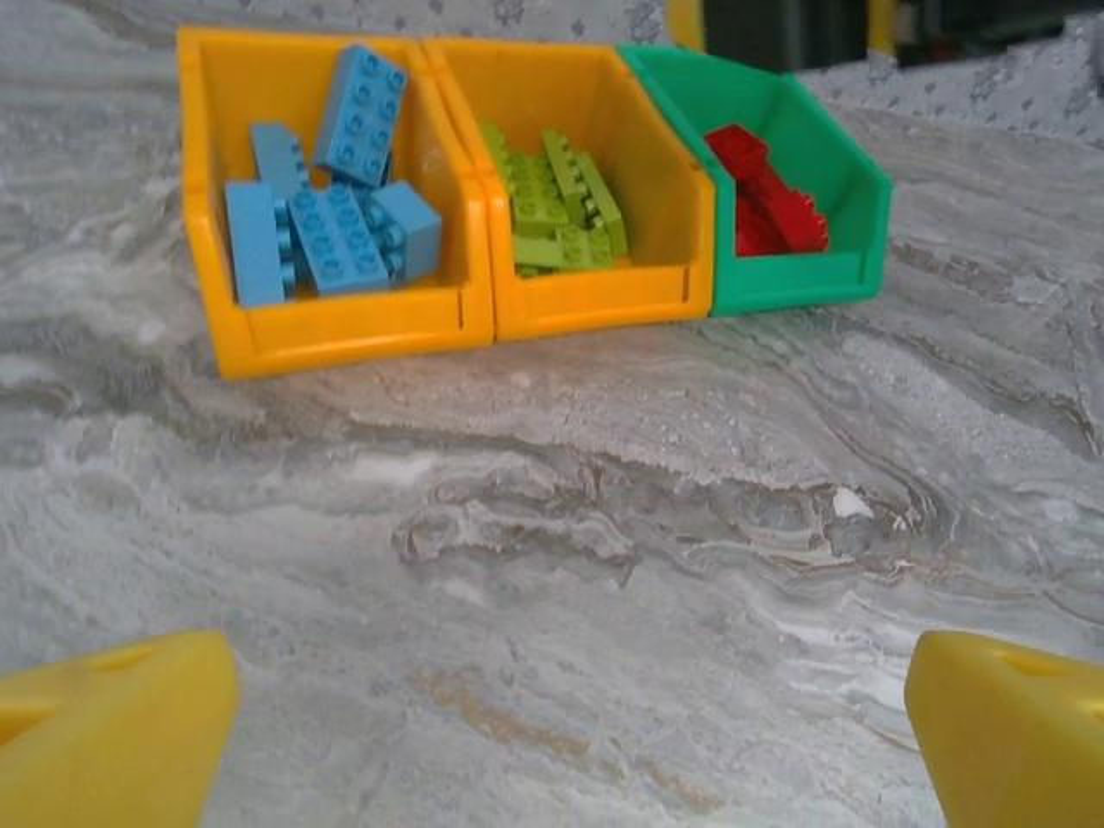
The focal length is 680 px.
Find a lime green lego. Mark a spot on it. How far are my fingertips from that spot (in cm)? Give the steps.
Where the fingertips would meet: at (569, 669), depth: about 9.3 cm
Lime green lego: at (604, 214), depth: about 38.9 cm
Ahead = object depth - fingertip depth = 38.9 - 9.3 = 29.6 cm
Right of the fingertips: about 2.4 cm
Down from the fingertips: about -15.0 cm
Distance = sqrt(ahead^2 + right^2 + down^2) = sqrt(29.6^2 + 2.4^2 + (-15.0)^2) = 33.3 cm
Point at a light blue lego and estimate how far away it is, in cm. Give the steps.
Pixel: (366, 90)
Edge pixels: (327, 107), (395, 124)
Size in the image = sqrt((395 - 327)^2 + (124 - 107)^2) = 70 px
Real size: about 3.5 cm
Depth = focal length * real size / size in the image = 680 * 3.5 / 70 = 34.0 cm
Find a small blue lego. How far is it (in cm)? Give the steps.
Pixel: (347, 263)
Edge pixels: (304, 252), (368, 231)
Size in the image = sqrt((368 - 304)^2 + (252 - 231)^2) = 67 px
Real size: about 3.0 cm
Depth = focal length * real size / size in the image = 680 * 3.0 / 67 = 30.4 cm
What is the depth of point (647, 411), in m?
0.352
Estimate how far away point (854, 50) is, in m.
0.199
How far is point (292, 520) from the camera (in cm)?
27.9
